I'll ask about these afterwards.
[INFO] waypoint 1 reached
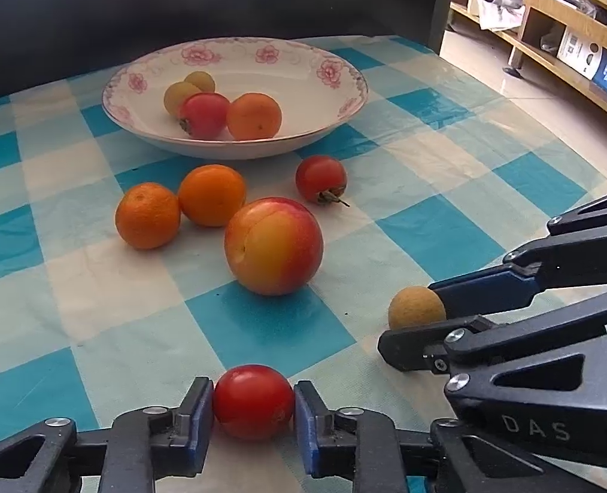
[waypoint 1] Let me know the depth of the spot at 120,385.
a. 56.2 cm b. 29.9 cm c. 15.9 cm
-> c
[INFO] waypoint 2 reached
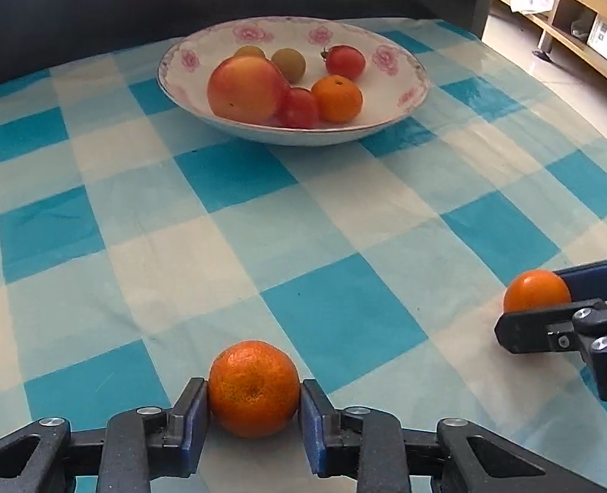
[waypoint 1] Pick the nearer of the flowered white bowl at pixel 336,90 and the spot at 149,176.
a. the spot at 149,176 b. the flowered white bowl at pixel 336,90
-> a
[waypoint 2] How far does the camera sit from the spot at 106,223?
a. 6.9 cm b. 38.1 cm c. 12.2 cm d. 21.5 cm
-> d
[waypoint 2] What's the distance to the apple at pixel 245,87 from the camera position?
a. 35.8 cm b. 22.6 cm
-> b
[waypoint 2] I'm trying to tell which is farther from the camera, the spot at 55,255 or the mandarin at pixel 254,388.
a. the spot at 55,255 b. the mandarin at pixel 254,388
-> a
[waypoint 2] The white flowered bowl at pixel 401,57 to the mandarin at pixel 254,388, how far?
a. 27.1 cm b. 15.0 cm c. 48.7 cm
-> a
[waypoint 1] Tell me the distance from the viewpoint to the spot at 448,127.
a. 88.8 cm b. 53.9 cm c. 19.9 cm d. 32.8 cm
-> d
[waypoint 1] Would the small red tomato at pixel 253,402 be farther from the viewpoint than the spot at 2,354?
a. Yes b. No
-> b
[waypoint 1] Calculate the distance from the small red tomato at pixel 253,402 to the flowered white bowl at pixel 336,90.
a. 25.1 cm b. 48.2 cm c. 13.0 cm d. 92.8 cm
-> a
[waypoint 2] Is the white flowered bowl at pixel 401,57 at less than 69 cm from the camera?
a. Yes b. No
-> a
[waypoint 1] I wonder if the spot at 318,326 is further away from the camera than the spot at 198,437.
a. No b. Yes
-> b
